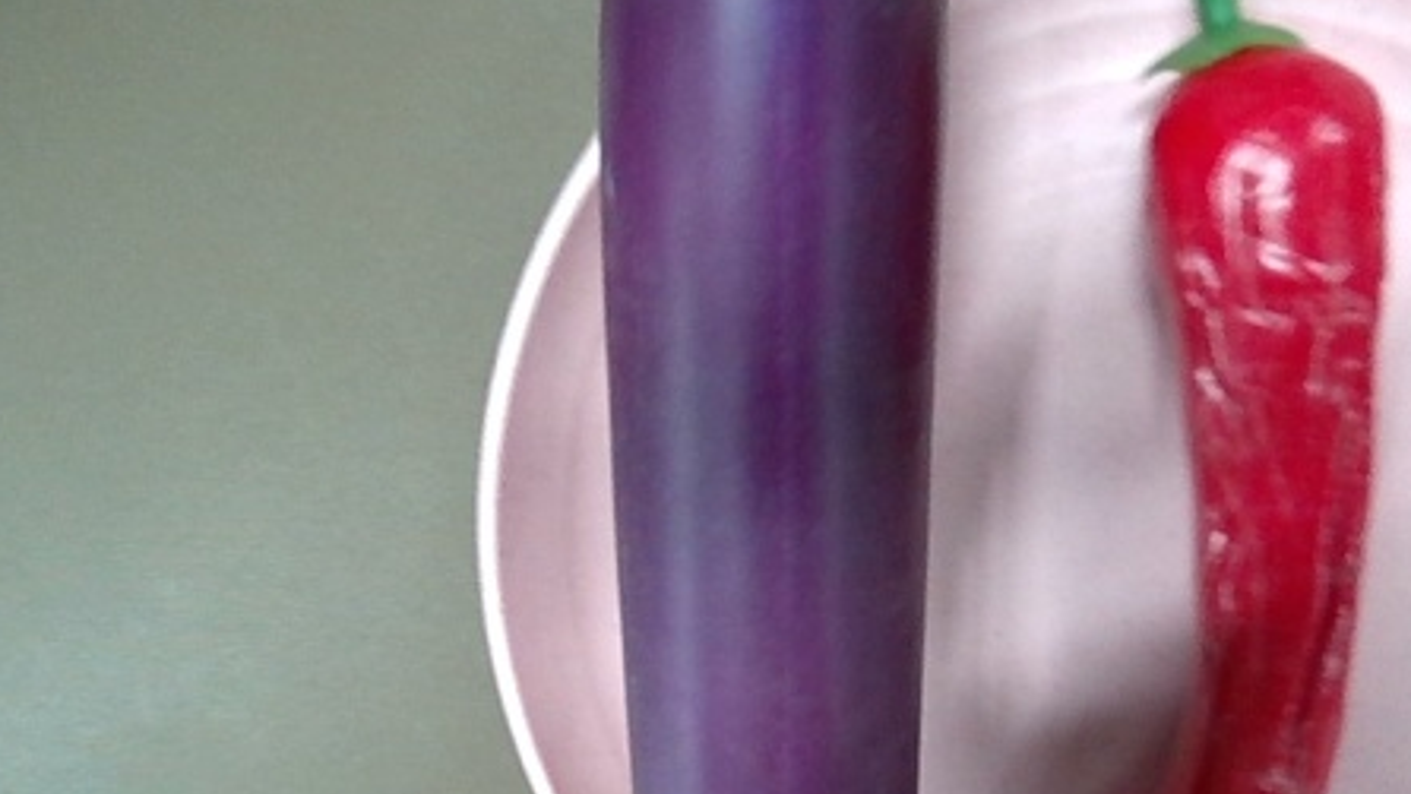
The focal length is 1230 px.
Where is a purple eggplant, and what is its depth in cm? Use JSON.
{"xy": [773, 4], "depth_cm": 11.5}
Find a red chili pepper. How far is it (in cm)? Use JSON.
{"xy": [1263, 147], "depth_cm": 14.4}
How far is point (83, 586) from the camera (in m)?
0.242
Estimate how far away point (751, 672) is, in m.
0.134
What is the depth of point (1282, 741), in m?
0.163
